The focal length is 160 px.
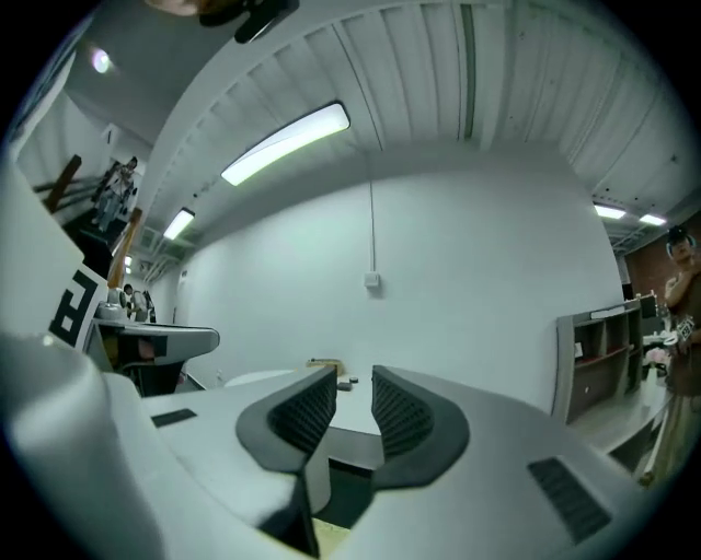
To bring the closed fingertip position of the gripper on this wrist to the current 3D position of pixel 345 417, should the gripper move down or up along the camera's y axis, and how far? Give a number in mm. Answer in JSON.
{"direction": "down", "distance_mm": 302}

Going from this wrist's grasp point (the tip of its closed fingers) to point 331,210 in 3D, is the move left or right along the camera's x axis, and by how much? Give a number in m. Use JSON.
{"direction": "left", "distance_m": 0.174}

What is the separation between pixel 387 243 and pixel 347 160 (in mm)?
1083

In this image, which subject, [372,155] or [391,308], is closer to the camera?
[391,308]

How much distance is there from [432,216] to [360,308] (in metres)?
0.820

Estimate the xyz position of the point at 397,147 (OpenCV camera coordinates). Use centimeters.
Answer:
(43.9, -131.2, 134.0)

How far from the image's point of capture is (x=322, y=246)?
50.58 inches

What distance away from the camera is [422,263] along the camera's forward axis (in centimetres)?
101.0

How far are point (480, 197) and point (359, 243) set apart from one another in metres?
0.983

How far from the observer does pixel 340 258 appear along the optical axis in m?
1.208

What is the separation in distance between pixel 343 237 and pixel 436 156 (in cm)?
112.1

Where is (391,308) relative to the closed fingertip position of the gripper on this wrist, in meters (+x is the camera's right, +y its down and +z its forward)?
(0.250, 0.126, 0.897)

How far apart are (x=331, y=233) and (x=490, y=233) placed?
116.2 cm

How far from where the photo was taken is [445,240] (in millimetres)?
996

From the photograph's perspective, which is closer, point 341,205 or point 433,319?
point 433,319

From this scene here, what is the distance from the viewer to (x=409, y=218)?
3.661 ft

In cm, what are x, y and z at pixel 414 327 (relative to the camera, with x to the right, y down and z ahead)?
(37.0, 28.2, 93.1)

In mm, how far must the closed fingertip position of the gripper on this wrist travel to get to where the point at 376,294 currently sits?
964

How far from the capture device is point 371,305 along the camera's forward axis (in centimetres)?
104.7

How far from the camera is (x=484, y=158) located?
1.023m

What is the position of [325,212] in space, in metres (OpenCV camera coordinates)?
(-0.230, -0.588, 1.368)

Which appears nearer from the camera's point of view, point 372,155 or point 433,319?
point 433,319

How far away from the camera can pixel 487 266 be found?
0.866 m

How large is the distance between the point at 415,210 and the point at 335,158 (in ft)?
3.473

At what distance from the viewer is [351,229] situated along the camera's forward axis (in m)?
1.242
